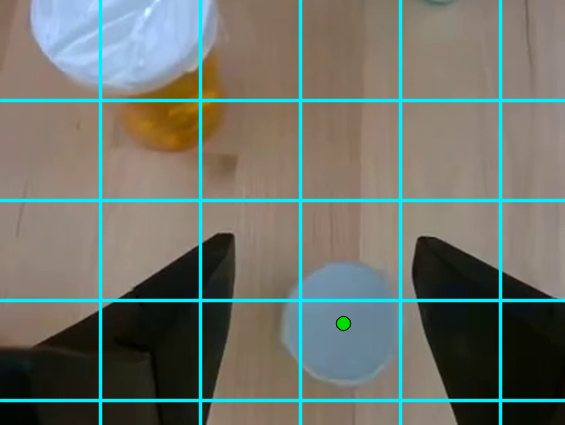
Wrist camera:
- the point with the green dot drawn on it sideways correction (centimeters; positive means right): +0.4
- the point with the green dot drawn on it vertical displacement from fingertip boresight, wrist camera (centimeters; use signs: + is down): +1.3
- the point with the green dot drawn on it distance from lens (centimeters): 10.8
